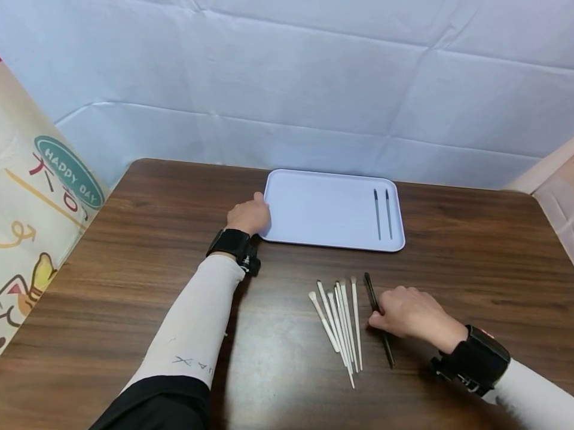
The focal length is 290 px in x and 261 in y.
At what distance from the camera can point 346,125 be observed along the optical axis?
57.1cm

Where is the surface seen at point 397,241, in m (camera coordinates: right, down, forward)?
(0.228, 0.062, 0.577)

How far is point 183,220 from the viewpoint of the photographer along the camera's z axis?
2.071 feet

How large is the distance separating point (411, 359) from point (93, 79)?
0.78m

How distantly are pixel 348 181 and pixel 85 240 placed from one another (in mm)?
585

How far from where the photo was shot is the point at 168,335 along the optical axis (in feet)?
1.12

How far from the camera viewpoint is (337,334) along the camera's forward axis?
1.551ft

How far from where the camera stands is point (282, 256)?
0.57 meters

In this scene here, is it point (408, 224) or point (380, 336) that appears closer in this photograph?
point (380, 336)

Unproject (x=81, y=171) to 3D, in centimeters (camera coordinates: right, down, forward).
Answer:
(-51.0, -12.1, 74.5)

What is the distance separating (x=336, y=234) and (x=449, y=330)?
0.29 m

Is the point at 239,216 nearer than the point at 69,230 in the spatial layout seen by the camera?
Yes

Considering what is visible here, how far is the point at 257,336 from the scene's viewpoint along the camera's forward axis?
481 mm

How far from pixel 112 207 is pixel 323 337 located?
536 millimetres

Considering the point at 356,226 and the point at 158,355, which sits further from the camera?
the point at 356,226

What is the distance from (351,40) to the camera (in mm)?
418

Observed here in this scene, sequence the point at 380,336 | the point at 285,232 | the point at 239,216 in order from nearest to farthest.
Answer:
the point at 380,336 → the point at 239,216 → the point at 285,232

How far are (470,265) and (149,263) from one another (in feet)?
2.07

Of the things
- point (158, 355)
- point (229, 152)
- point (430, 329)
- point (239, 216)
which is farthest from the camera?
point (229, 152)

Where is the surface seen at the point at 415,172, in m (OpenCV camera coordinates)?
(0.309, -0.113, 0.669)

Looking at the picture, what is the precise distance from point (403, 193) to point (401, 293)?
323 millimetres

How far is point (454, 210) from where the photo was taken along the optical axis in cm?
64.1

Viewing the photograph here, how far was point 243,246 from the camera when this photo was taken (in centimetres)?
47.1
